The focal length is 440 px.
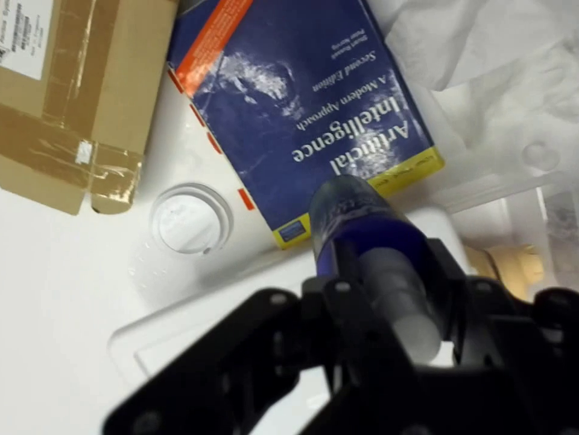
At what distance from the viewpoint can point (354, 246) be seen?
0.536ft

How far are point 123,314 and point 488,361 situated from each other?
1.691ft

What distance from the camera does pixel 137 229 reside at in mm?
507

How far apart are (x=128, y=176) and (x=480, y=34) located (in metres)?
0.342

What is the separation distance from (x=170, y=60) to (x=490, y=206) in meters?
0.352

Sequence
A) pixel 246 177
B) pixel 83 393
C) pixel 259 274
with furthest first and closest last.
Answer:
pixel 83 393 → pixel 246 177 → pixel 259 274

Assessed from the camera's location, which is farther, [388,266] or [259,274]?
[259,274]

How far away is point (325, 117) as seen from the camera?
0.419m

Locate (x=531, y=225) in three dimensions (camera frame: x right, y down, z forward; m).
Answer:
(0.242, 0.008, 0.434)

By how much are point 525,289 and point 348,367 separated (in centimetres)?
39.3

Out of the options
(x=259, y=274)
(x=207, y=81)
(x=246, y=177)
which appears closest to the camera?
(x=259, y=274)

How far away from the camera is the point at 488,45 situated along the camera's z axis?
1.212 feet

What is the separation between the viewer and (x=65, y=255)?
52.3 cm

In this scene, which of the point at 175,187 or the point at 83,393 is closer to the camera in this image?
the point at 175,187

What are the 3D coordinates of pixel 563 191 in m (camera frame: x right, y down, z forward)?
(0.256, -0.024, 0.406)

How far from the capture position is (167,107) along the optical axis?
45.3cm

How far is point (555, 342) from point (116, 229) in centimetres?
47.6

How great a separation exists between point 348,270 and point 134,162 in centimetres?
33.7

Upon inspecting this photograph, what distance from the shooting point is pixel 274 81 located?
0.412 metres

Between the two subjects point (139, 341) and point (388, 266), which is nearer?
point (388, 266)

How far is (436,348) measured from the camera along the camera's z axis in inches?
5.23

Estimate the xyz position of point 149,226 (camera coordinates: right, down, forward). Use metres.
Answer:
(-0.157, 0.011, 0.504)

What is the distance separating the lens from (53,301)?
1.787 ft
